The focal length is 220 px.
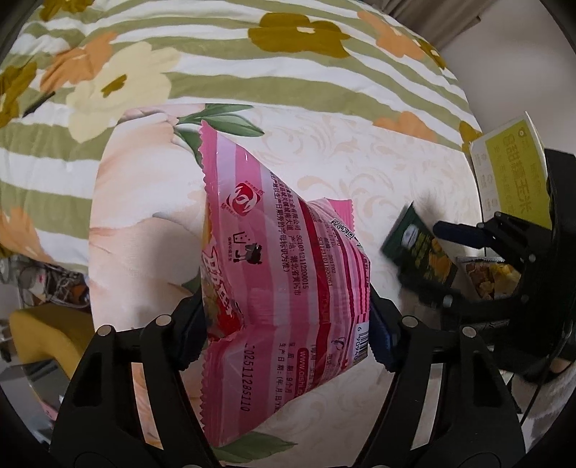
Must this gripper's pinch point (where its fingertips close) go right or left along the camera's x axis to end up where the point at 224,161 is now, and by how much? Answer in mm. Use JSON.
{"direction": "left", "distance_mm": 23}

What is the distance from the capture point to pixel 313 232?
0.078 metres

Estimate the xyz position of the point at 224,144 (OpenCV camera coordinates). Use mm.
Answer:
(-25, -29, 80)

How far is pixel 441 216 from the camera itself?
0.649ft

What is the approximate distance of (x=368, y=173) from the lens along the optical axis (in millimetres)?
178

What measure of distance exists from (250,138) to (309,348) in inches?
5.53

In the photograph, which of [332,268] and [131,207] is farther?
[131,207]

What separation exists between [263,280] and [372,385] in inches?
6.48

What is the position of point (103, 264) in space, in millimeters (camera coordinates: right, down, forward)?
(-119, 28, 104)

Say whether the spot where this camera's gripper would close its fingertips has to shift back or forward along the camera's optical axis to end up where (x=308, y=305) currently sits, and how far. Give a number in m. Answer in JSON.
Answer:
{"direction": "back", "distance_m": 0.062}

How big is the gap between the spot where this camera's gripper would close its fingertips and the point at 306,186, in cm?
6.6

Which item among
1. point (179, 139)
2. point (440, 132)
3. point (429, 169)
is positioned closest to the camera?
point (179, 139)

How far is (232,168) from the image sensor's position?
0.078 m

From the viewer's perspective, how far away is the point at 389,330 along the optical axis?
7.0 centimetres

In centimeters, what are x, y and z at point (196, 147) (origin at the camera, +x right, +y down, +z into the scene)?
(-6.4, -5.0, 13.8)

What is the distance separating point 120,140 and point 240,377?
16.8cm

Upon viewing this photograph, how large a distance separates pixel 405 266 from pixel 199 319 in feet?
0.523

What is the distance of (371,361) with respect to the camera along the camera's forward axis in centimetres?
14.6

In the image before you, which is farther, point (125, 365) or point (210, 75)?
point (210, 75)

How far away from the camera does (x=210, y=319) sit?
0.256ft

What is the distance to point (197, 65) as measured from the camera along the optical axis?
35.9 centimetres

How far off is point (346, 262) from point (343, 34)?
2.365ft

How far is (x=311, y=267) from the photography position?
73mm

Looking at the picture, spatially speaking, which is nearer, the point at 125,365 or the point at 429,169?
the point at 125,365

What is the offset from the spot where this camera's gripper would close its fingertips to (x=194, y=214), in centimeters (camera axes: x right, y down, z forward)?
(-5.9, -3.9, 0.0)

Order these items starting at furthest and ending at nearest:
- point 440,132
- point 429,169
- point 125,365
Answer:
point 440,132
point 429,169
point 125,365

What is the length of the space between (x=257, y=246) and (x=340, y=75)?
524 millimetres
